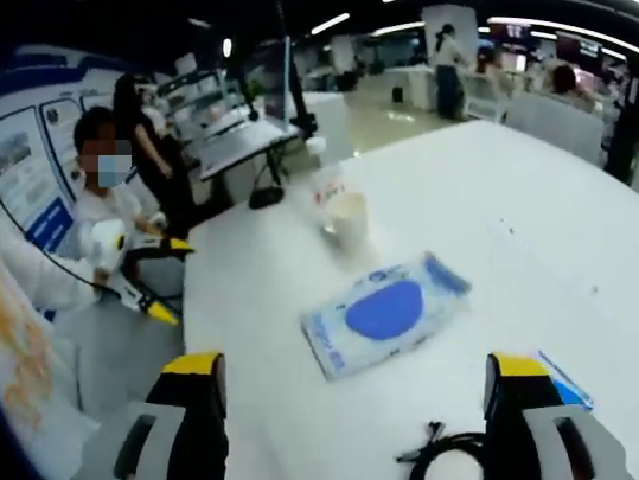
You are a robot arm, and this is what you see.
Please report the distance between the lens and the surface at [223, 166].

562 mm

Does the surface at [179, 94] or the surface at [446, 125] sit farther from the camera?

the surface at [179, 94]

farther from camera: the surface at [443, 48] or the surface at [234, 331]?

the surface at [443, 48]

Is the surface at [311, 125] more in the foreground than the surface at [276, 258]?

nope

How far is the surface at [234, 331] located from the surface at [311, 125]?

617 mm

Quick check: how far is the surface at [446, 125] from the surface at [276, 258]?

3459 mm

